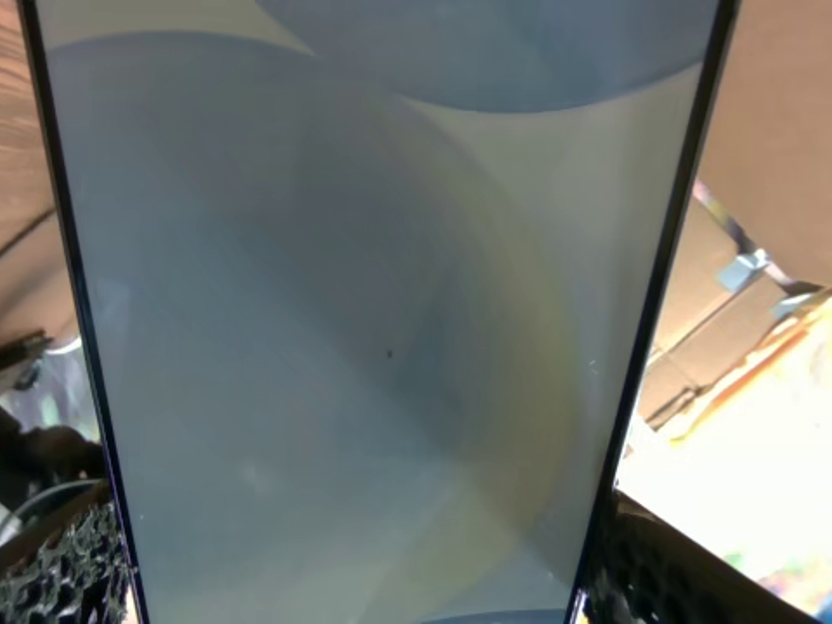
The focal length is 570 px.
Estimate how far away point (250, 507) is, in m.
0.09
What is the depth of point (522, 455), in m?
0.08
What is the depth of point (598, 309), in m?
0.07
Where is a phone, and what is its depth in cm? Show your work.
Pixel: (383, 312)
Edges: (80, 311), (657, 311)
Size in pixels = 657 − 80 = 577 px
Real size ≈ 7.7 cm
Depth = focal length × real size / size in pixels = 570 × 7.7 / 577 = 7.6 cm
